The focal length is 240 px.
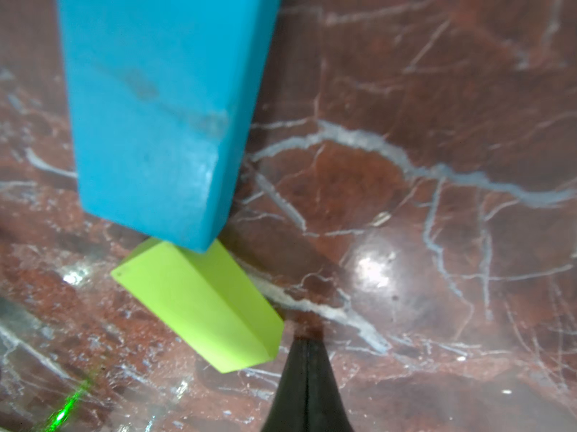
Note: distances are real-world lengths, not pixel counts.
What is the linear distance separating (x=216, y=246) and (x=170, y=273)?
0.013 metres

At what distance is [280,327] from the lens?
0.086 m

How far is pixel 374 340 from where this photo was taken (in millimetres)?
89

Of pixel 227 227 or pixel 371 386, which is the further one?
pixel 371 386

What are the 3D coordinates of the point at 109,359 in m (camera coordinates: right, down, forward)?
(-0.083, 0.063, 0.121)

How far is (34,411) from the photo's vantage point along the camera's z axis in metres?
0.164

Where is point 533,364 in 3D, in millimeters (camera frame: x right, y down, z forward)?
(92, 53, 83)

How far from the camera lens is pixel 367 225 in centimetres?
6.6

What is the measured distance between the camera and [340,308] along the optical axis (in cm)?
8.3

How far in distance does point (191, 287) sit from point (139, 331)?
0.058 meters

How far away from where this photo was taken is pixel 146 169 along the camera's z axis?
0.051 metres

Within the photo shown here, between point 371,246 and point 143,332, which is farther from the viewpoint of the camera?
point 143,332

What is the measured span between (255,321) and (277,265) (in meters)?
0.018

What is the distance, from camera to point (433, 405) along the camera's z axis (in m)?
0.105

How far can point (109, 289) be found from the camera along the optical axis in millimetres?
95

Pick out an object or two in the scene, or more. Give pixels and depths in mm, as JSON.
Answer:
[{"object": "teal block", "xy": [158, 112], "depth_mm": 45}, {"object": "lime green block", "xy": [195, 306], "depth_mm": 73}]

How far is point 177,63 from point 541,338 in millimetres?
128

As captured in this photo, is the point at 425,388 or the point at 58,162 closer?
the point at 58,162
